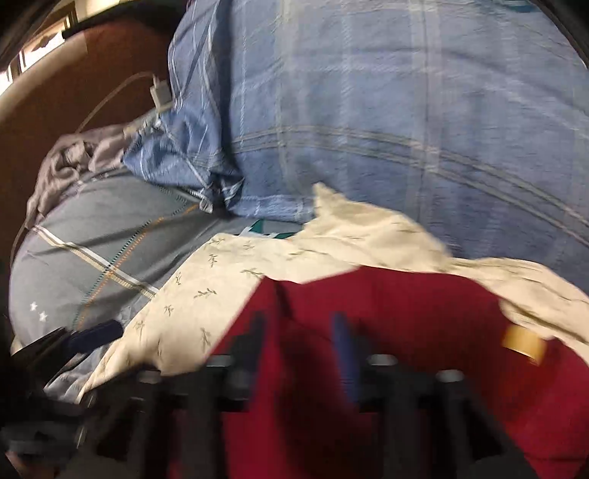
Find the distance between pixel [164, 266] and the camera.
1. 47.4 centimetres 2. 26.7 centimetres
2
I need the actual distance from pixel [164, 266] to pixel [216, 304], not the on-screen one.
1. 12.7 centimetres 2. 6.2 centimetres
1
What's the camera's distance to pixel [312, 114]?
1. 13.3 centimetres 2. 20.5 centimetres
2
